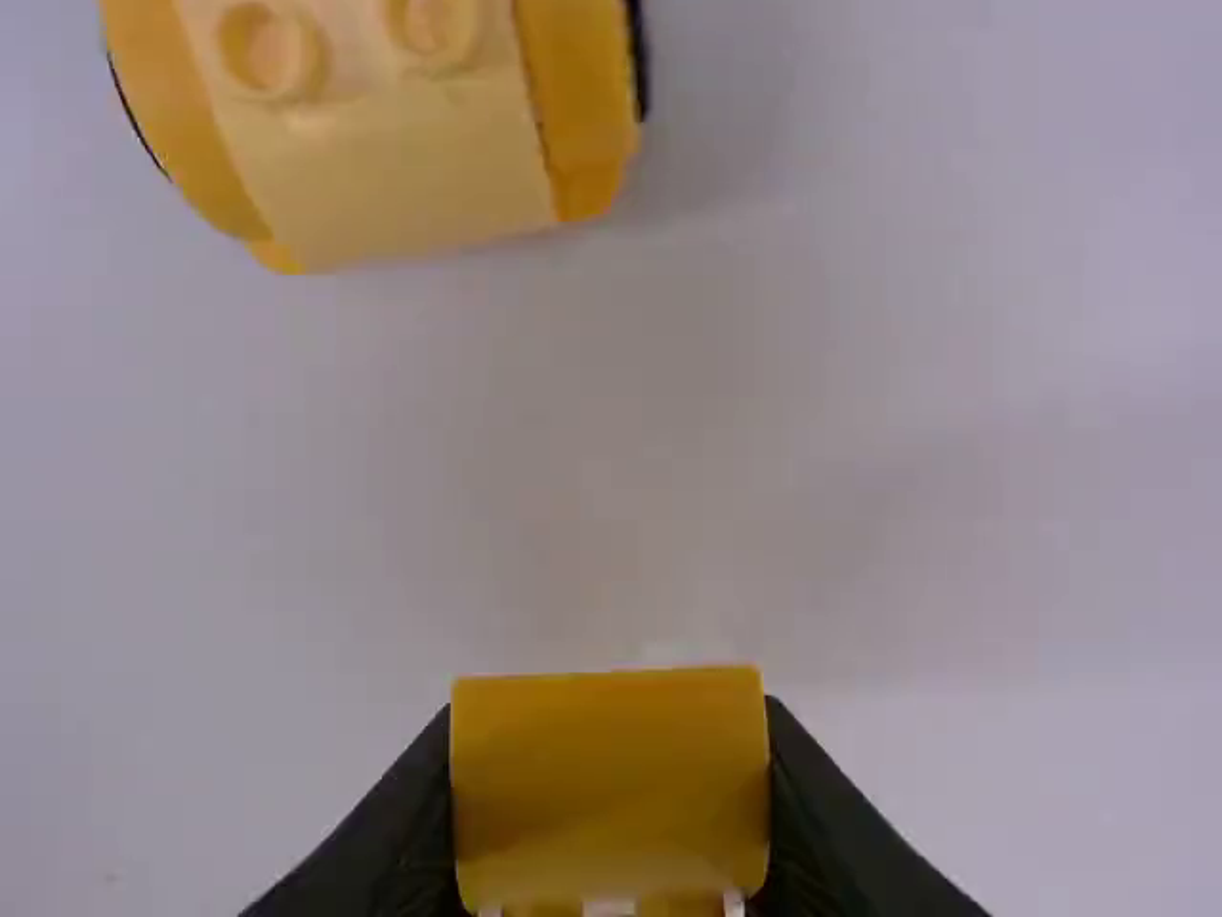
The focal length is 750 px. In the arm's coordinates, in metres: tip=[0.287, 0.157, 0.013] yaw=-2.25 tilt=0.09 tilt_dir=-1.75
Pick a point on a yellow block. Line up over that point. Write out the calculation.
Yellow block: at (611, 784)
Going straight down, the gripper lands at: (618, 741)
Offset right in the picture: about -0.002 m
Offset up in the picture: about 0.012 m (measured in the arm's xy plane; from this camera angle, the point appears below the landing spot)
Picture right, in the arm's axes = (cos(yaw), sin(yaw)) = (cos(-2.25), sin(-2.25)) = (-0.628, -0.778)
Picture up, in the arm's axes = (-sin(yaw), cos(yaw)) = (0.778, -0.628)
Move = offset right * picture right + offset up * picture up = -0.002 * (-0.628, -0.778) + 0.012 * (0.778, -0.628) = (0.011, -0.006) m
New position = tip + move = (0.287, 0.157) + (0.011, -0.006) = (0.298, 0.151) m
Distance to move = sqrt(0.011^2 + (-0.006)^2) = 0.013 m
Lined up before the move (within 0.02 m)? 0.013 < 0.02, so yes
